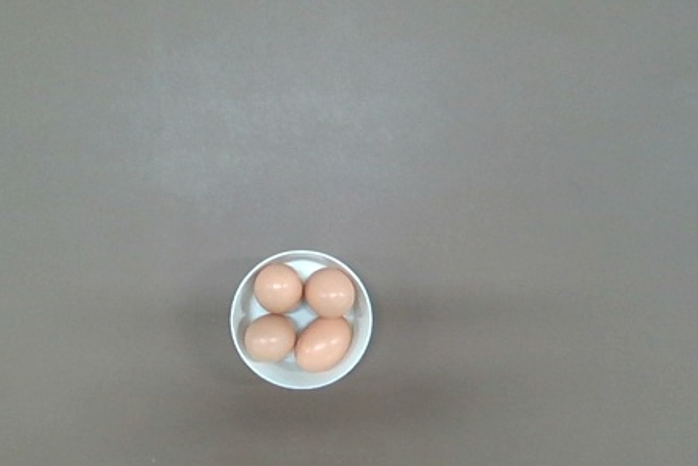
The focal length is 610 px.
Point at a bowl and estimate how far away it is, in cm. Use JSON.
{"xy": [285, 373], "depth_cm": 52.3}
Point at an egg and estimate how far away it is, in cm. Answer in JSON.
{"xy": [323, 343], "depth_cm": 49.2}
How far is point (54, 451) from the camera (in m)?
0.580
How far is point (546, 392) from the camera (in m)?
0.569
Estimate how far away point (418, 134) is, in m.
0.532
